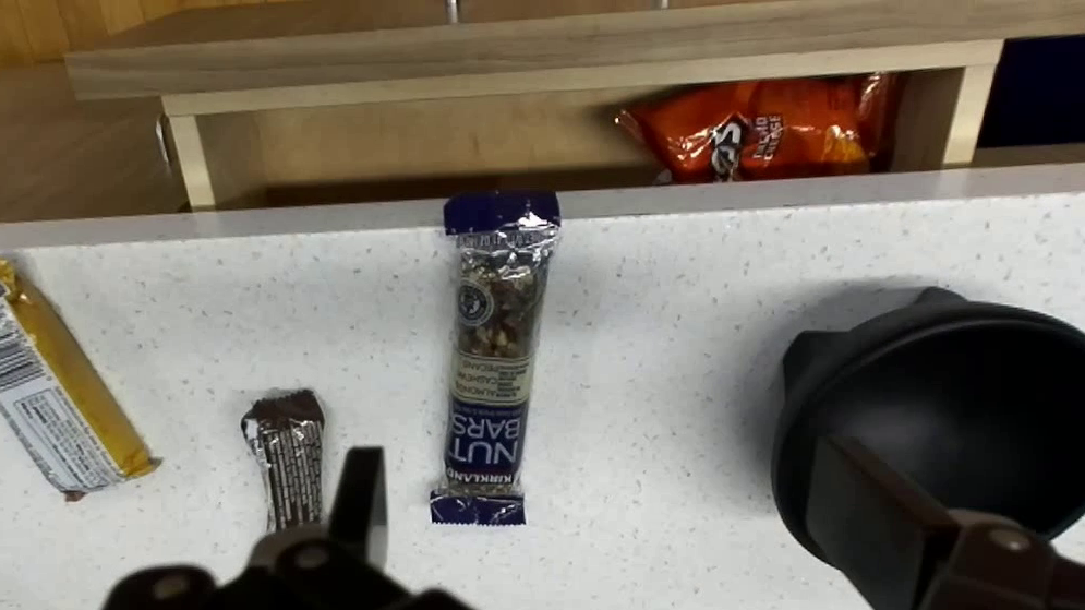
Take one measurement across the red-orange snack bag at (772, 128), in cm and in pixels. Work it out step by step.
Actual size ≈ 12.7 cm
Edges: (633, 136), (889, 123)
Size in the image = √((889 − 633)² + (136 − 123)²) = 256 px
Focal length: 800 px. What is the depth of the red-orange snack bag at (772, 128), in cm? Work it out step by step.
Distance = focal length × actual size ÷ size in the image = 800 × 12.7 ÷ 256 = 39.7 cm
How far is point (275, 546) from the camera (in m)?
0.12
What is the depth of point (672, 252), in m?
0.32
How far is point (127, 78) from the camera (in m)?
0.35
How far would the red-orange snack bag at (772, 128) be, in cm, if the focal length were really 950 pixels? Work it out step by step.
Distance = focal length × actual size ÷ size in the image = 950 × 12.7 ÷ 256 = 47.1 cm
